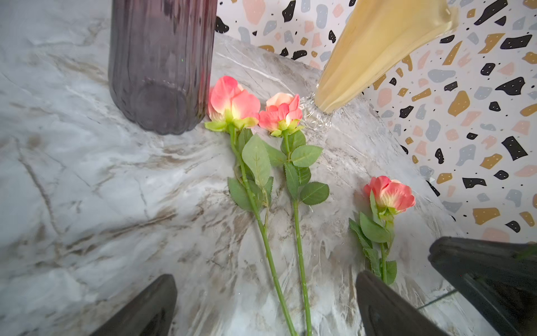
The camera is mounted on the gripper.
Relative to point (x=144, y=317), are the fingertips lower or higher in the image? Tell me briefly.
The fingertips are higher in the image.
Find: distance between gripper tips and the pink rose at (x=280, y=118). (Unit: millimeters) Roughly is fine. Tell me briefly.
The pink rose at (x=280, y=118) is 243 mm away.
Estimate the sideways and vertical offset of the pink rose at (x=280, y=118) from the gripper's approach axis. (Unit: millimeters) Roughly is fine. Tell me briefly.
It's 24 mm right and 28 mm up.
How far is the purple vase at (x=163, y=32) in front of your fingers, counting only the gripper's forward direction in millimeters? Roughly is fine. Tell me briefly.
122 mm.
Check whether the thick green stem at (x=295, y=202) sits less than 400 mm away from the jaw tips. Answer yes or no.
yes
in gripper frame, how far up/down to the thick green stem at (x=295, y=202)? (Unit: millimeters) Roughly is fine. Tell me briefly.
You'd move 60 mm down.
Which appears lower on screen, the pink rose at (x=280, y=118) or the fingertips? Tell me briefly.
The fingertips are lower in the shot.
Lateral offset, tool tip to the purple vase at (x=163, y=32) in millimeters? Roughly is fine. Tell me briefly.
82 mm left, more or less.
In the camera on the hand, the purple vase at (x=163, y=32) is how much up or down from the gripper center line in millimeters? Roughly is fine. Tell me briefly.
Offset is 115 mm up.
